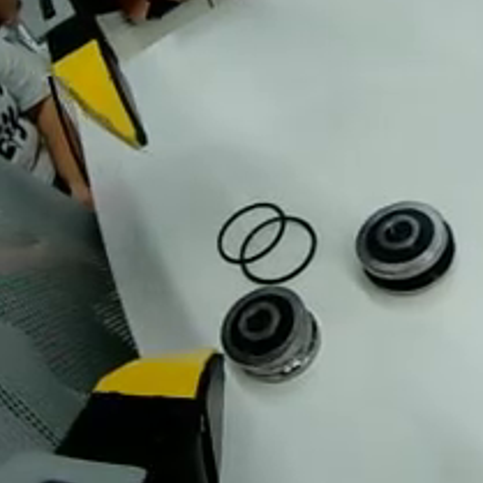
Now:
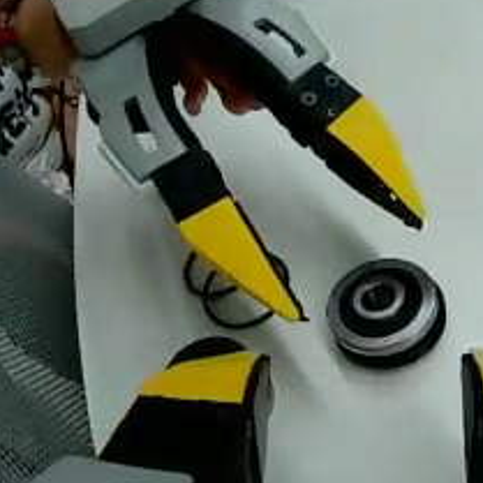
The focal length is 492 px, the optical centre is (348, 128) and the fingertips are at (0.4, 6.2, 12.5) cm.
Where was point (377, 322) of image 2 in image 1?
[398, 252]
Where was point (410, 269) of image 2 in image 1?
[422, 208]
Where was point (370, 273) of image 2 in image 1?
[387, 216]
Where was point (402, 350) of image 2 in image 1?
[418, 273]
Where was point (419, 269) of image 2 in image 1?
[430, 208]
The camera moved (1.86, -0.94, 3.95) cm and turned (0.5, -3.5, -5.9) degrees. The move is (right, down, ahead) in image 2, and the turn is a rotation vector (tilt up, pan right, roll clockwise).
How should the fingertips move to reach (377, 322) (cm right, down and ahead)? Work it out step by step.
In image 1: (398, 252)
Lens distortion: too large to triangulate
Depth by eye ~ 16.2 cm
Right of the camera ~ 1.0 cm
Down from the camera ~ 6.7 cm
From the fingertips = (right, down, depth) - fingertips = (1.0, 6.7, 16.2) - (0.4, 6.2, 12.5) = (0.6, 0.5, 3.7) cm
Is that point where the fingertips would close? no
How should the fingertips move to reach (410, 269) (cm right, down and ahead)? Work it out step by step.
In image 1: (422, 208)
Lens distortion: small
With the camera's turn undone = (422, 208) rotated by (-0.5, 3.5, 5.9) degrees = (444, 222)
Shift in y = 222 - 269 = -47 px
Pixels from centre = 222 - 128 = 94 px
Depth = (focal length * move down - pixels from centre * move ahead) / shift = (492 * (-0.94) - 94 * 3.95) / (-47) = (-462.48 - 371.3) / (-47) = -833.78 / (-47) = 17.7 cm
Right of the camera = (x - centre x) * depth / focal length = (410 - 348) * 17.7 / 492 = 2.2 cm
Down from the camera = (y - centre y) * depth / focal length = (269 - 128) * 17.7 / 492 = 5.1 cm
From the fingertips = (right, down, depth) - fingertips = (2.2, 5.1, 17.7) - (0.4, 6.2, 12.5) = (1.8, -1.1, 5.2) cm
Is that point where the fingertips would close? no
